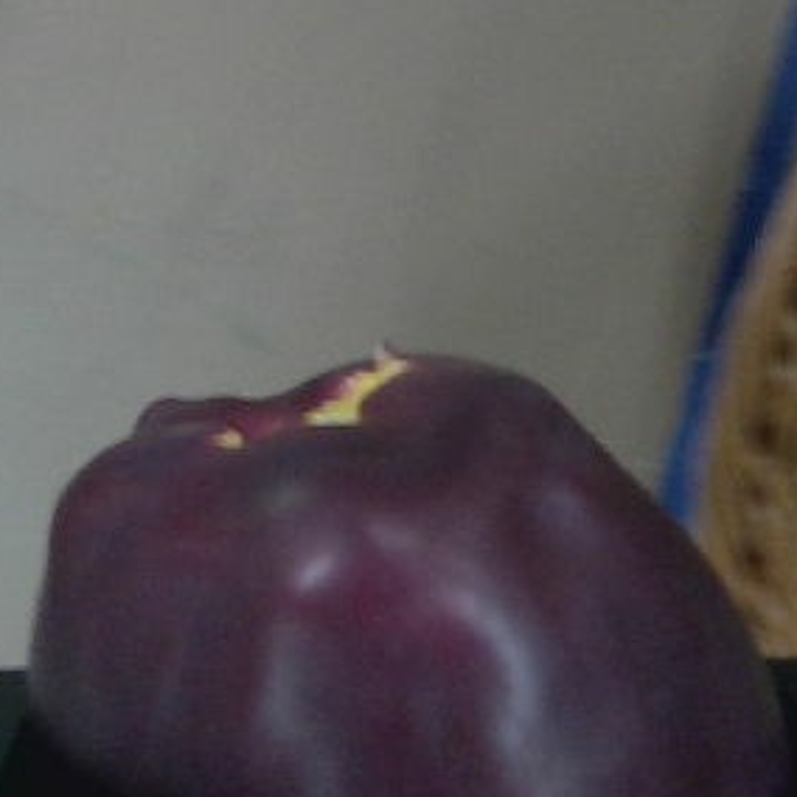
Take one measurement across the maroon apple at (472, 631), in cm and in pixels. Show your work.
True span ≈ 7.1 cm
Endpoints: (35, 631), (747, 631)
Span in the image = 747 − 35 = 712 px
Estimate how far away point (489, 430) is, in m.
0.132
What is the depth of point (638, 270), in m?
0.305
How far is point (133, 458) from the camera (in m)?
0.142
